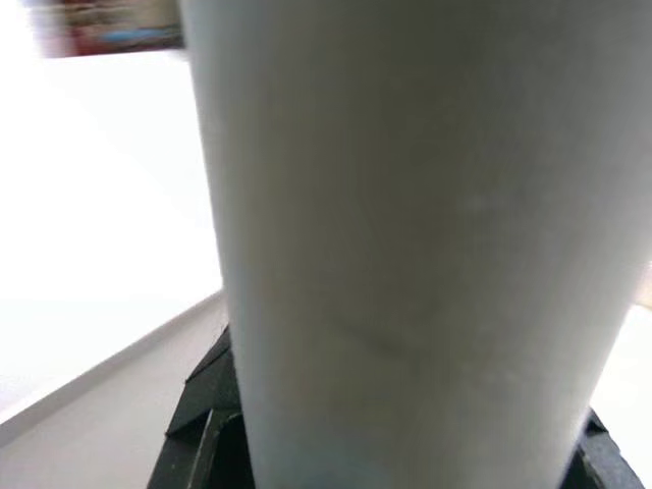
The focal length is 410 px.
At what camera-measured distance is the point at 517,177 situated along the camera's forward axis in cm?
4.6

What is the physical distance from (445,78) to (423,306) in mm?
26

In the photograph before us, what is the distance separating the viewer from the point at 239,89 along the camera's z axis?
48mm

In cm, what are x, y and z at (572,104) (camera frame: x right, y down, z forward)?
(2.7, -1.5, 4.5)

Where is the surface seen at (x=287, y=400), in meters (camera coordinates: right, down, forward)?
(-0.006, 0.024, 0.061)

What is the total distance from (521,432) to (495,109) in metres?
0.05

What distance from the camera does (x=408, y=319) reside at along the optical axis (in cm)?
5.1

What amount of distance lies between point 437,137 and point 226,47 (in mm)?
26

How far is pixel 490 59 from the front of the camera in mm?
43

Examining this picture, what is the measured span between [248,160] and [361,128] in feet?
0.05

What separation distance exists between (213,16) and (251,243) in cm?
2.7

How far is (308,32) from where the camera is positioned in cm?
4.3

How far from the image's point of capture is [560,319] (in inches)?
2.06

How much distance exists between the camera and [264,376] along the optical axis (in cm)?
6.1

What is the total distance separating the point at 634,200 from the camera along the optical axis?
0.163 ft

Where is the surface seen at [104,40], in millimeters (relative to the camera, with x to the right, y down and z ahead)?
(-478, -426, 877)

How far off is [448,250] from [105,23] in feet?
3.49

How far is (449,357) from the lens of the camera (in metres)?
0.05
